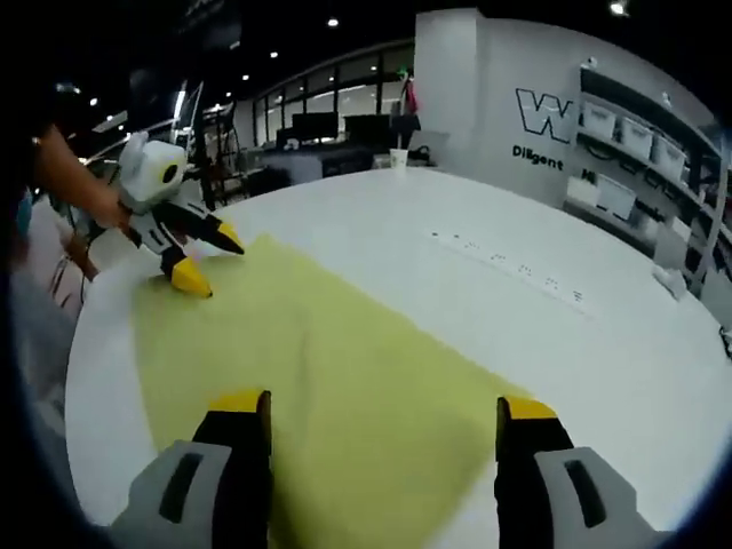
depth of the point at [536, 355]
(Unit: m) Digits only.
0.174
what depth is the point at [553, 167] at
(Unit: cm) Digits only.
164.4
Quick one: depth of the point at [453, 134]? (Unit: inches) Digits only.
76.0
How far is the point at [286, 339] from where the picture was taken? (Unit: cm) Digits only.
18.2
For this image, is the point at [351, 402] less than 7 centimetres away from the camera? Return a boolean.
false
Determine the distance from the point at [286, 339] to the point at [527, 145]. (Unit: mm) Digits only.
2549
